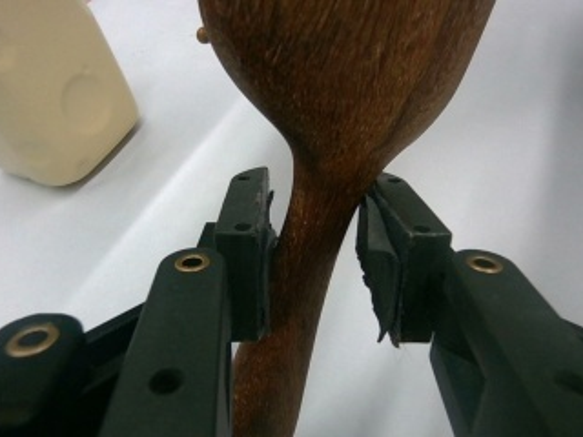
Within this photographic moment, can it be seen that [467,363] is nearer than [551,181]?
Yes

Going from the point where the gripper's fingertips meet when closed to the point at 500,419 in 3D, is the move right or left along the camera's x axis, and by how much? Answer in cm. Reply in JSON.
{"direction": "right", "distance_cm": 2.1}

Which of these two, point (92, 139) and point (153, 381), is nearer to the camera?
point (153, 381)

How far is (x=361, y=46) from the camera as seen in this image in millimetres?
76

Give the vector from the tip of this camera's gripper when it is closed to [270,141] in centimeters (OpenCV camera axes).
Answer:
(-2.2, -5.1, 14.0)

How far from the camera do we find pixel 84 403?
2.43 inches

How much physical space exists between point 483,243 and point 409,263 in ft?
0.420

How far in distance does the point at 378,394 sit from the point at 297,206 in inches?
3.84

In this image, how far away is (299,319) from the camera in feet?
0.324

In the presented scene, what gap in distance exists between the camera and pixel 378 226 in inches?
3.67

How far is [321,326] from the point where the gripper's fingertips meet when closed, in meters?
0.076

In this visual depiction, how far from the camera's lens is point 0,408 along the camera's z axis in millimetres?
49

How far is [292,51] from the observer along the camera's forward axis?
7.6cm

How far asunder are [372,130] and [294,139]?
1.7cm

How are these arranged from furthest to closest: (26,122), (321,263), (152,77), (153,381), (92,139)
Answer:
1. (152,77)
2. (92,139)
3. (26,122)
4. (321,263)
5. (153,381)

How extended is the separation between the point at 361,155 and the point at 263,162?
15.6 centimetres

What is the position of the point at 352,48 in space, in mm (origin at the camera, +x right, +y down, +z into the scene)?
(12, -33, 76)

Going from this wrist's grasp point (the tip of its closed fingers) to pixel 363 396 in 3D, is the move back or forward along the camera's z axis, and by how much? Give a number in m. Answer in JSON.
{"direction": "forward", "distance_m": 0.042}

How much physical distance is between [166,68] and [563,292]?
0.307 metres

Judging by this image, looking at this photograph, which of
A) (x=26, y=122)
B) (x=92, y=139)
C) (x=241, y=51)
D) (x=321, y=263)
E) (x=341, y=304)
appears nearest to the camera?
(x=241, y=51)

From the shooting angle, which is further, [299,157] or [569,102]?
[569,102]

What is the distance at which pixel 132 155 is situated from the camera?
0.258 meters

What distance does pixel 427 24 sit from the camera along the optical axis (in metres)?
0.077

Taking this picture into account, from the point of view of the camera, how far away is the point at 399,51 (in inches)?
3.07

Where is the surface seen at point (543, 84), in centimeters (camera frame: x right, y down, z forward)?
(16.2, -8.6, 25.4)

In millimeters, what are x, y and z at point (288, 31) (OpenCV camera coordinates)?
(-1, -35, 74)

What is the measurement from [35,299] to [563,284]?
25.0 centimetres
